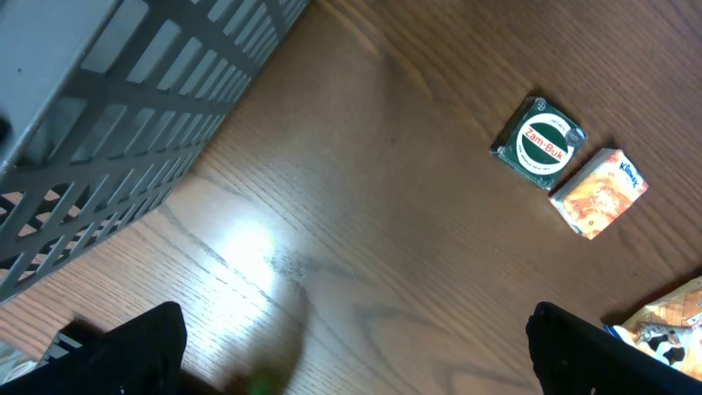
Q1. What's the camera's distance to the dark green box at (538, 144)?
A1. Depth: 32.7 cm.

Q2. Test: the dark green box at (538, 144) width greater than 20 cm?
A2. no

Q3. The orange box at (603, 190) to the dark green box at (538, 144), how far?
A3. Close to 7.6 cm.

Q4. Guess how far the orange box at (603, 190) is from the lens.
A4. The orange box at (603, 190) sits about 32.9 cm away.

